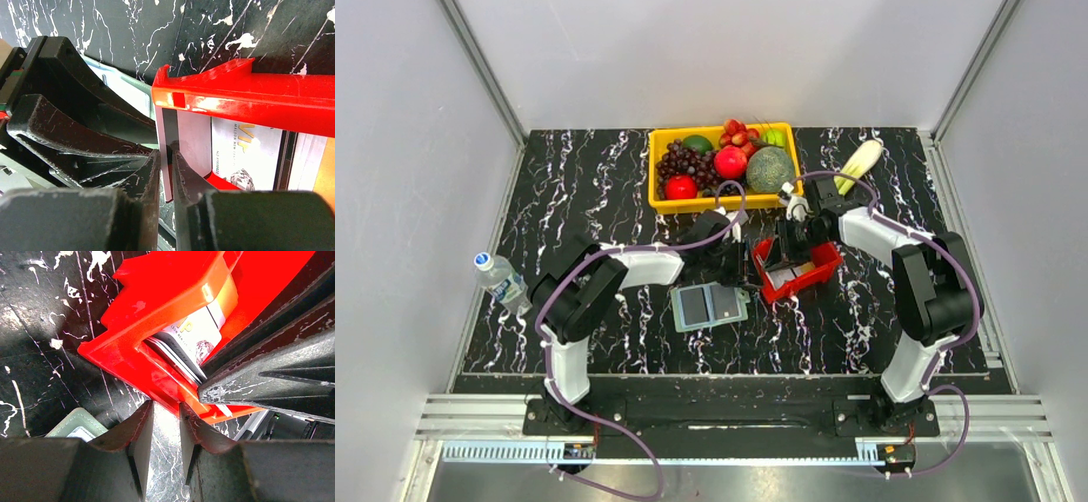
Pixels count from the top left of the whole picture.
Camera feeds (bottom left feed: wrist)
Estimate how much forward motion is left before the fingertips draw level with the credit cards @ <193, 335>.
Answer:
~50 mm
Please find the distance between the grey-green card holder @ <79, 426> and the gripper's fingertips.
Answer:
~59 mm
Lateral offset, tool tip to the credit cards @ <193, 335>?
Answer:
right 22 mm
